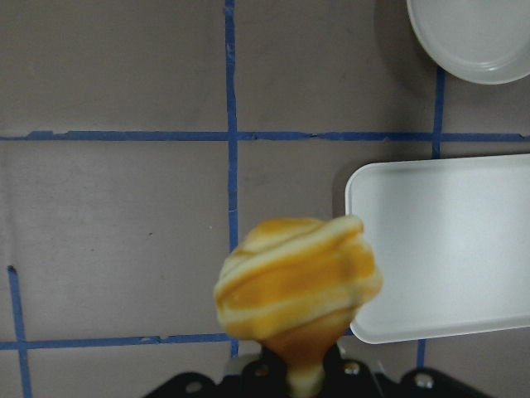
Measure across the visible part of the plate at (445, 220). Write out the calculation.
Physical span ≈ 22.1 cm
Edge pixels: (436, 160), (444, 335)
Span in the image = √((444 - 436)² + (335 - 160)²) = 175 px
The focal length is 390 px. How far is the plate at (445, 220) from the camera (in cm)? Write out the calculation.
Distance from the camera = focal length · physical span / span in the image = 390 · 22.1 / 175 = 49.3 cm
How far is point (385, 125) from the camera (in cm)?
44.0
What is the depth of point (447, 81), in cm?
43.9
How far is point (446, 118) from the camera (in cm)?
44.6
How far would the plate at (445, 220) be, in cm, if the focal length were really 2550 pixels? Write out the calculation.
Distance from the camera = focal length · physical span / span in the image = 2550 · 22.1 / 175 = 322.0 cm
